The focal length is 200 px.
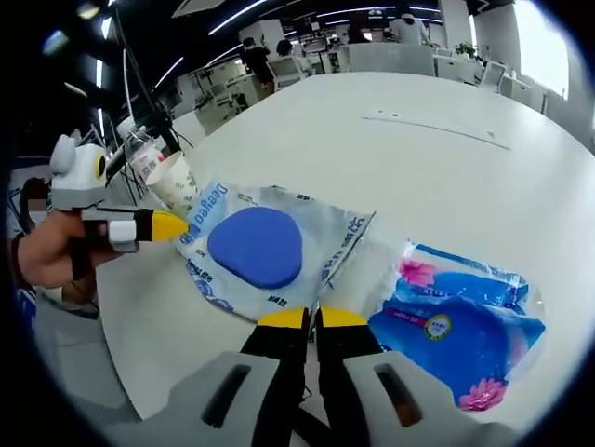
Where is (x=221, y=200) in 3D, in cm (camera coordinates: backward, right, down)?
(-22.6, -10.3, -2.1)

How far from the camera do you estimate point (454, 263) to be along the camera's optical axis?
0.121 meters

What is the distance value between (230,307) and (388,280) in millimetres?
124

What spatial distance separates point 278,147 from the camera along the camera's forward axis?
1.024ft

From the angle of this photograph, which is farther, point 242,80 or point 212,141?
point 242,80

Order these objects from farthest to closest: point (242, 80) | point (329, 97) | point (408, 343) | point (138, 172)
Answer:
point (242, 80) > point (329, 97) > point (138, 172) > point (408, 343)

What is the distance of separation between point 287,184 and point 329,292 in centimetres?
14.6

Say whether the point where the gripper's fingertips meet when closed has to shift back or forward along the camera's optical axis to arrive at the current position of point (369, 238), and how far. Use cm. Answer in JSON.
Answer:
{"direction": "forward", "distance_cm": 2.7}

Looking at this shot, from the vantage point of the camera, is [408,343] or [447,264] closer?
[408,343]

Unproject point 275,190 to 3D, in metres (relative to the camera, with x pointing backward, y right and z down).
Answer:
(-0.207, -0.032, -0.029)

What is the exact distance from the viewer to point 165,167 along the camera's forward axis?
22.6 cm

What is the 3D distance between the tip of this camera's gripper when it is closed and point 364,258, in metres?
0.044

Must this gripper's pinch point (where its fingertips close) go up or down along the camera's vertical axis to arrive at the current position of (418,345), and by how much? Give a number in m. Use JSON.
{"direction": "down", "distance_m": 0.025}

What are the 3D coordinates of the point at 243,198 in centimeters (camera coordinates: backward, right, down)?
(-21.9, -7.2, -2.2)

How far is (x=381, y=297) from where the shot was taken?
0.386 feet

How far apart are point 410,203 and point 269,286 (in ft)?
0.486

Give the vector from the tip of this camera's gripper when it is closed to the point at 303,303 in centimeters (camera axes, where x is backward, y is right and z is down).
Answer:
(-0.4, -1.3, 0.6)

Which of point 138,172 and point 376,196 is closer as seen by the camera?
point 376,196

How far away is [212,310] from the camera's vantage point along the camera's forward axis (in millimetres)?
147

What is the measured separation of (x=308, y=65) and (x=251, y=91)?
5.650 feet

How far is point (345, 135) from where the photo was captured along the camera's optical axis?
0.286 meters

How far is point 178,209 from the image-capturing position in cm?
22.4

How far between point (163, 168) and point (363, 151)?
28.6 cm

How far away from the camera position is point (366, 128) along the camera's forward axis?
0.287 meters

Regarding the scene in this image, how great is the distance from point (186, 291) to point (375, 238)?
190 mm

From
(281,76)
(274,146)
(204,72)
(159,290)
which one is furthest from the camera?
(204,72)

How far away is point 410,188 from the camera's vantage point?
7.21 inches
